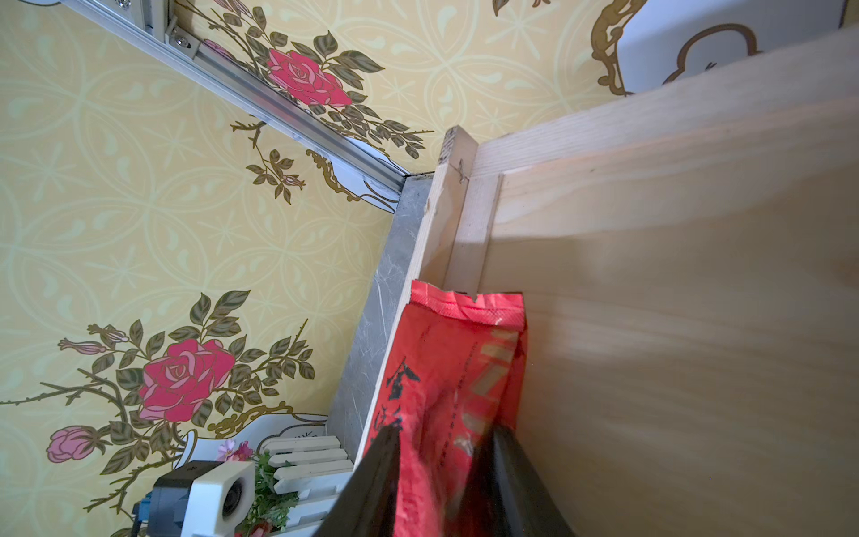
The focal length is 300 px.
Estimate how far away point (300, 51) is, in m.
0.382
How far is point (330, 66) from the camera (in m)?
0.390
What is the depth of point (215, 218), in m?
0.487
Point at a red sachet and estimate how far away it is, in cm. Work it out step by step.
Pixel: (454, 370)
Edge pixels: (377, 399), (514, 426)
Span in pixels = sqrt((514 - 377)**2 + (426 - 399)**2) = 140 px
Physical span ~ 5.0 cm
Distance from the camera = focal length * physical span / span in pixels = 300 * 5.0 / 140 = 10.7 cm
